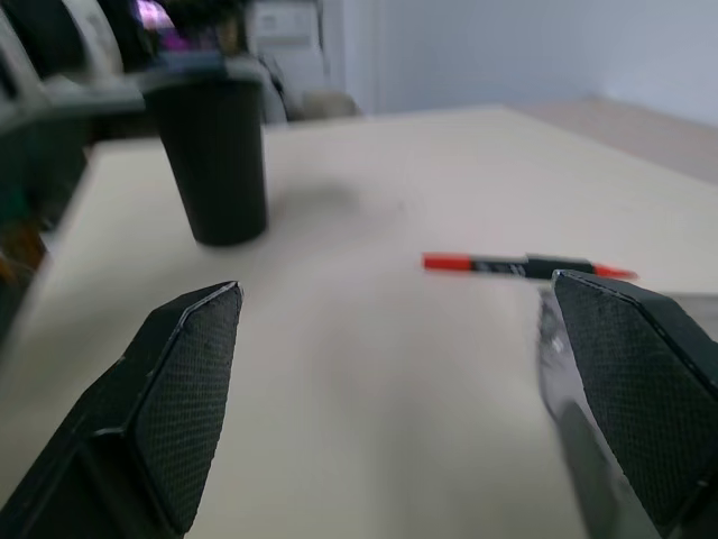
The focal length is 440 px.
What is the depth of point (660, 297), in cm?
7.4
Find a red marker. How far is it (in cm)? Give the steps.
Pixel: (534, 266)
Edge pixels: (424, 264), (624, 270)
Size in pixels = √((624 − 424)² + (270 − 264)²) = 200 px
True size ≈ 13.6 cm
Distance from the camera = focal length × true size ÷ size in pixels = 440 × 13.6 ÷ 200 = 29.9 cm
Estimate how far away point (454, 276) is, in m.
0.299
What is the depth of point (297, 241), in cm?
35.2
